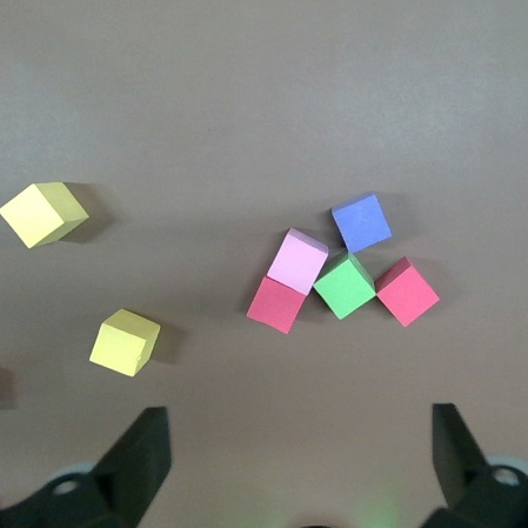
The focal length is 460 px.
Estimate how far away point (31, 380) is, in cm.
67.9
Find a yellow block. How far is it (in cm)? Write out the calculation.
Location: (42, 213)
Edge pixels: (17, 233), (70, 193)
Size in the image = sqrt((70 - 17)^2 + (233 - 193)^2) = 66 px
True size: about 8.2 cm
Depth = focal length * true size / size in the image = 460 * 8.2 / 66 = 57.2 cm
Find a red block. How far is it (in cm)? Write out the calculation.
Location: (275, 305)
Edge pixels: (256, 296), (296, 315)
Size in the image = sqrt((296 - 256)^2 + (315 - 296)^2) = 44 px
True size: about 5.9 cm
Depth = focal length * true size / size in the image = 460 * 5.9 / 44 = 61.7 cm
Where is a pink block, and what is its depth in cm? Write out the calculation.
Location: (301, 256)
Edge pixels: (279, 252), (319, 272)
Size in the image = sqrt((319 - 279)^2 + (272 - 252)^2) = 45 px
True size: about 5.7 cm
Depth = focal length * true size / size in the image = 460 * 5.7 / 45 = 58.3 cm
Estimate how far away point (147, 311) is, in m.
0.660
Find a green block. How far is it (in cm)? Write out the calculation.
Location: (343, 286)
Edge pixels: (329, 265), (360, 306)
Size in the image = sqrt((360 - 329)^2 + (306 - 265)^2) = 51 px
True size: about 6.7 cm
Depth = focal length * true size / size in the image = 460 * 6.7 / 51 = 60.4 cm
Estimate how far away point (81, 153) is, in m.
0.618
